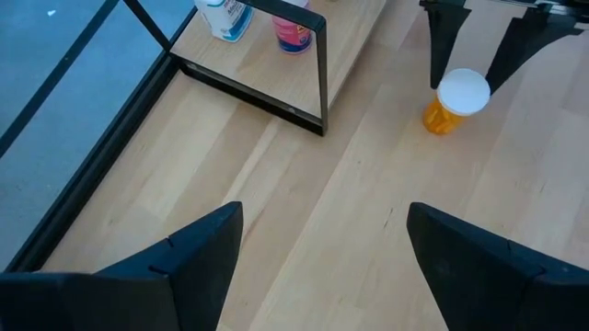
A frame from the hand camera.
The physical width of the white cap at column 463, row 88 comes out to 0.045 meters.
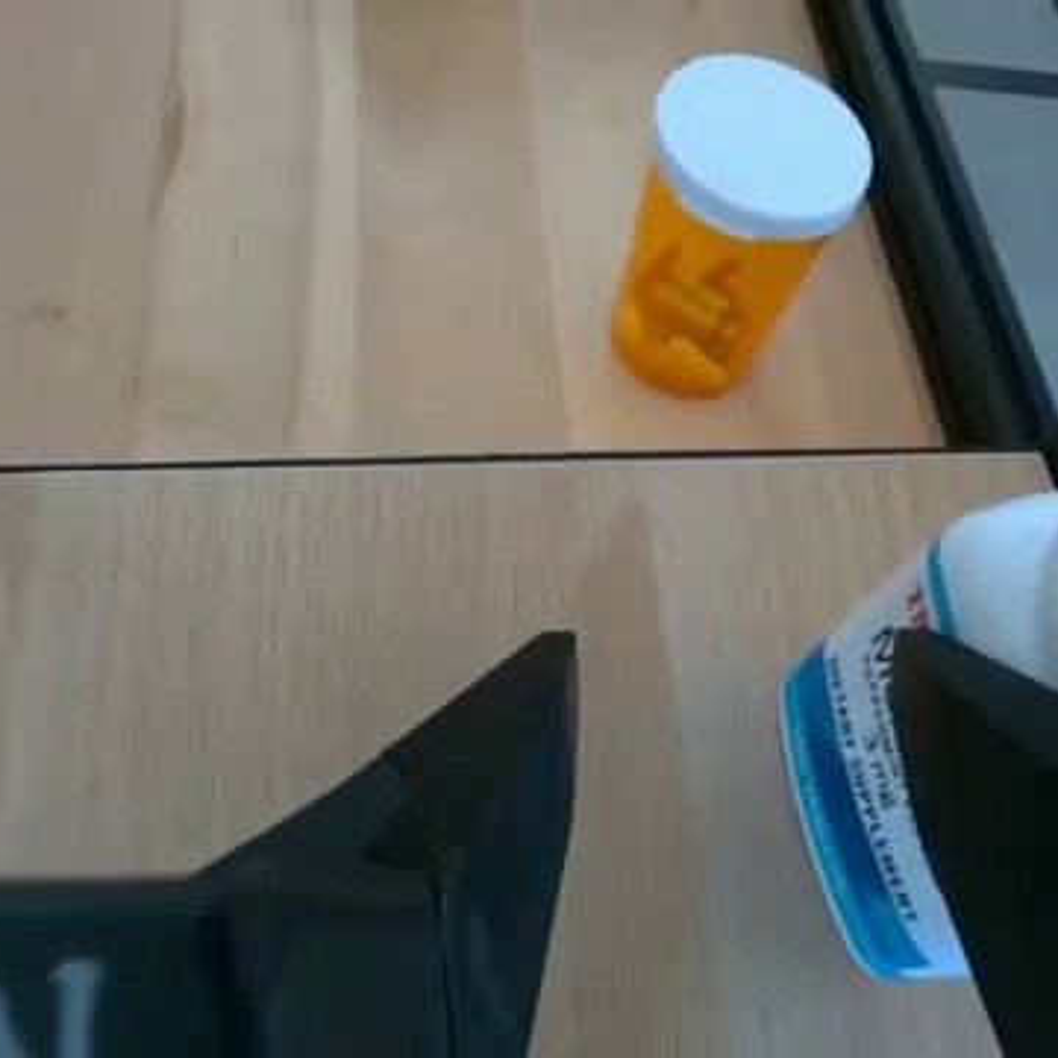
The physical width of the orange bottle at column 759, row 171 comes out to 0.037 meters.
